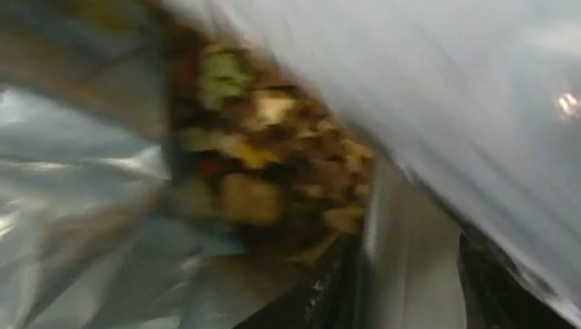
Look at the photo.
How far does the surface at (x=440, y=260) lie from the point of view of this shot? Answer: 126 millimetres.
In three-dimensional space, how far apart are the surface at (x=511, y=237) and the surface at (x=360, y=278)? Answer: 32 millimetres.
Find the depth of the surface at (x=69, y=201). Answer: 193 millimetres.
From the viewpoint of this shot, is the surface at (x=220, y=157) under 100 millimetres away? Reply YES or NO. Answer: NO.
